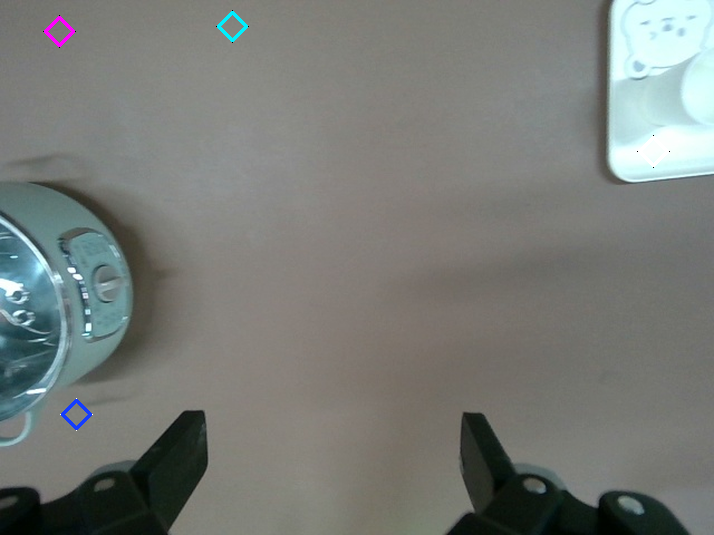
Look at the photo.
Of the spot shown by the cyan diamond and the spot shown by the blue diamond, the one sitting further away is the spot shown by the blue diamond.
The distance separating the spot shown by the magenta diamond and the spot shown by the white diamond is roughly 70.5 centimeters.
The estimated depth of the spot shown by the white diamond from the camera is 51.4 centimeters.
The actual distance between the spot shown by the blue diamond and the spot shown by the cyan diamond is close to 54.1 centimeters.
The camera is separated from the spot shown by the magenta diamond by 48.8 centimeters.
